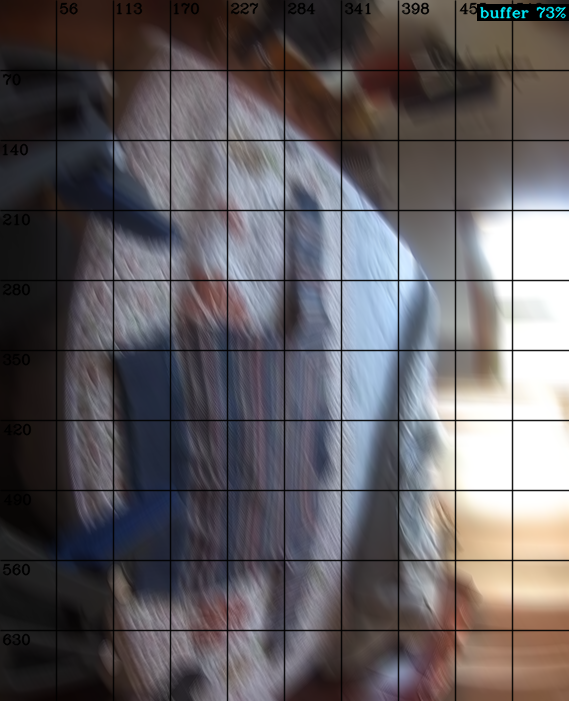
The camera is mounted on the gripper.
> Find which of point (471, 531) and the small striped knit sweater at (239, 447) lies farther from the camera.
point (471, 531)
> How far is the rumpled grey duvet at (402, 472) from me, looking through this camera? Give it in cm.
102.4 cm
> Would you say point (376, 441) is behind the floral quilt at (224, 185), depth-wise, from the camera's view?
yes
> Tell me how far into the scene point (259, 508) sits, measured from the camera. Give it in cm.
51.5 cm
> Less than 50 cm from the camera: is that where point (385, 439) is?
no
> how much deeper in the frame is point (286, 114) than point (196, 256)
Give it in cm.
106.7 cm
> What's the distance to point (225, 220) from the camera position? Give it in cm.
49.0 cm
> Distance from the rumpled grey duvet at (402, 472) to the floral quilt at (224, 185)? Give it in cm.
108.3 cm
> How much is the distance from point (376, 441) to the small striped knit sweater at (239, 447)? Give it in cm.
77.4 cm
